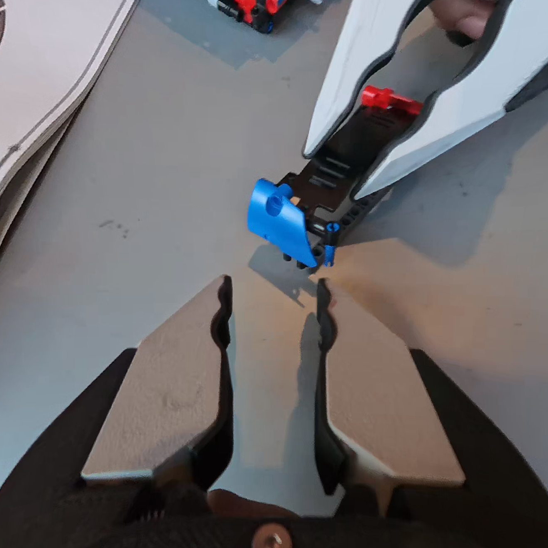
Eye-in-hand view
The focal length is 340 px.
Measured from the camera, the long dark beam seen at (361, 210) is 18.1 cm away.
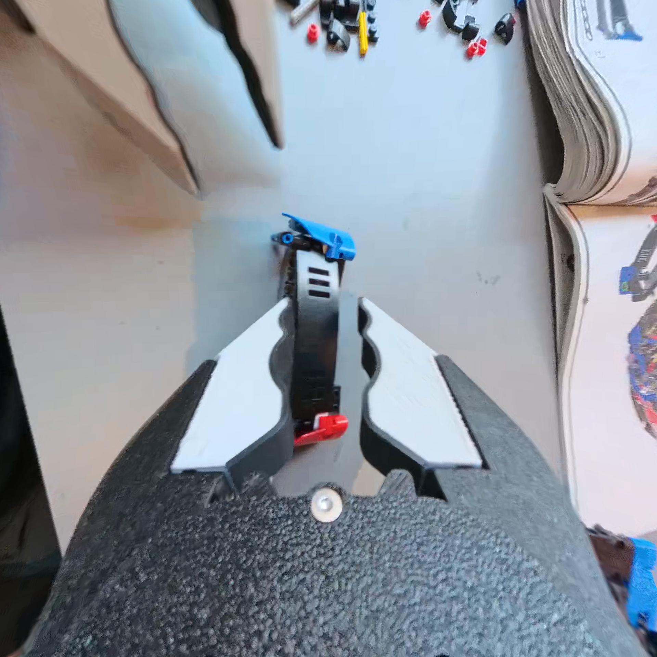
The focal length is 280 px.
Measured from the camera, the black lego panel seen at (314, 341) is 13.4 cm away.
